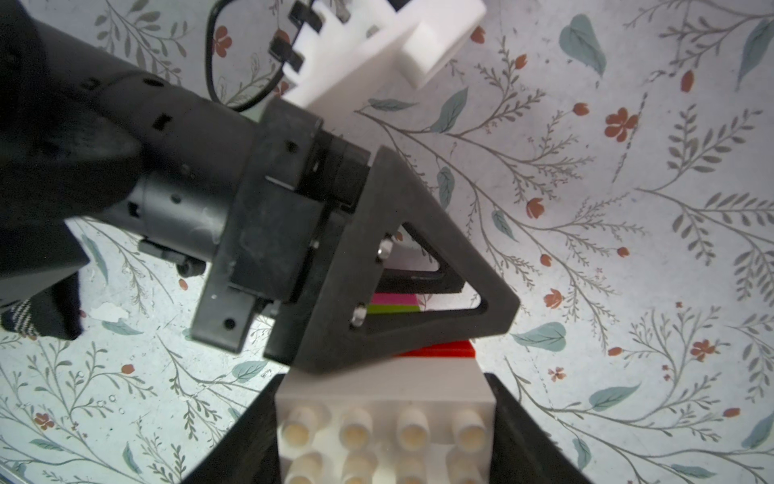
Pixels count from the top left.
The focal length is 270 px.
What's the depth to the white oblong studded plastic brick at x=412, y=430? (Unit: inches) Answer in a sentence. Answer: Measured from the camera, the white oblong studded plastic brick at x=412, y=430 is 2.8 in away.
